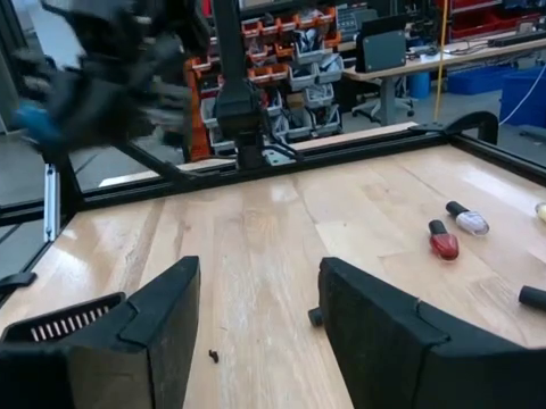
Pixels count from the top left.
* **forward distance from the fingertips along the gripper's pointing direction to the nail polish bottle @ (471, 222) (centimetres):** 29
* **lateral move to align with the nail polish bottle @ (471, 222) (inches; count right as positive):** +11
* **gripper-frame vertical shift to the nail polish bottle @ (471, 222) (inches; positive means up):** -4
